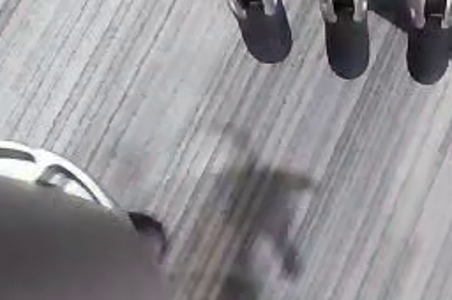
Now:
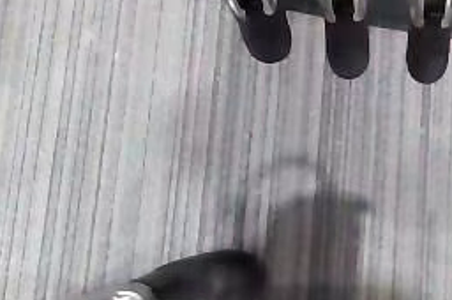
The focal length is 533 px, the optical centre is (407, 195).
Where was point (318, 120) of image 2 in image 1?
[351, 111]
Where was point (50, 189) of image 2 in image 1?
[79, 80]
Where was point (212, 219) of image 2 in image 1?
[221, 165]
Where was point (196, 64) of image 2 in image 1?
hidden
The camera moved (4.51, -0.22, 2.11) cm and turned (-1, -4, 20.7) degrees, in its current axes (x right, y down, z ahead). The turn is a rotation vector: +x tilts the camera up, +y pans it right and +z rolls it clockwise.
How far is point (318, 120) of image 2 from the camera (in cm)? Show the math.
Match in image 1: (351, 111)
Lens distortion: small
With the camera's turn undone = (351, 111) rotated by (1, 4, -20.7) degrees = (360, 121)
Disparity in x = 360 - 318 = 42 px
Pixels from centre = 360 - 407 = -47 px
Depth = (focal length · move right - pixels from centre · move ahead) / disparity = (533 · 4.51 - (-47) · 2.11) / 42 = (2403.83 - (-99.17)) / 42 = 2503 / 42 = 59.6 cm
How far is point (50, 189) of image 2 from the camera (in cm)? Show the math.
Match in image 1: (79, 80)
Lens distortion: small
With the camera's turn undone = (79, 80) rotated by (1, 4, -20.7) degrees = (107, 188)
Disparity in x = 107 - 50 = 57 px
Pixels from centre = 107 - 407 = -300 px
Depth = (focal length · move right - pixels from centre · move ahead) / disparity = (533 · 4.51 - (-300) · 2.11) / 57 = (2403.83 - (-633)) / 57 = 3036.83 / 57 = 53.3 cm
